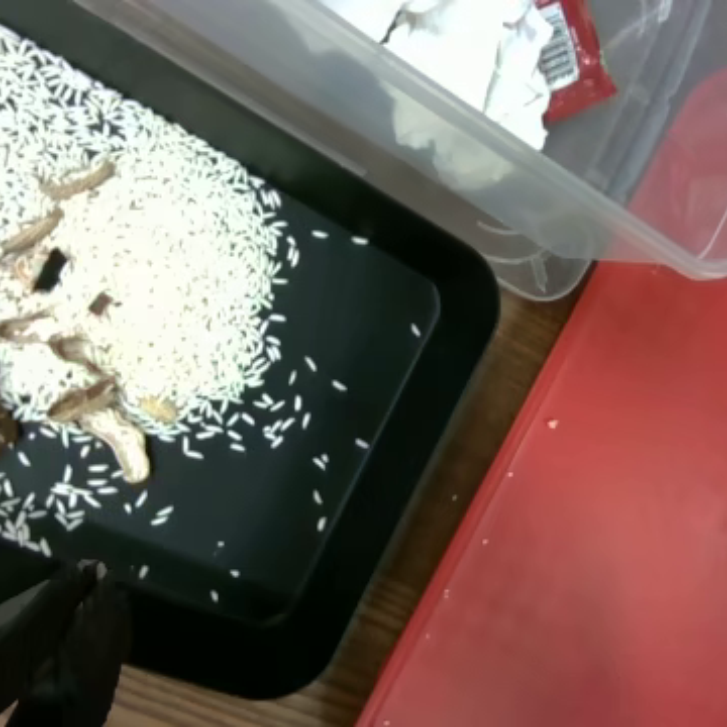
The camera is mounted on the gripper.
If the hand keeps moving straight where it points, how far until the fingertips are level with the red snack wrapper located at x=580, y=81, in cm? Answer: 24.4 centimetres
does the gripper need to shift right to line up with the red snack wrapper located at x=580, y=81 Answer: yep
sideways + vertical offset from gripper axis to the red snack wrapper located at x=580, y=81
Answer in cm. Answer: right 6.2 centimetres; up 5.8 centimetres
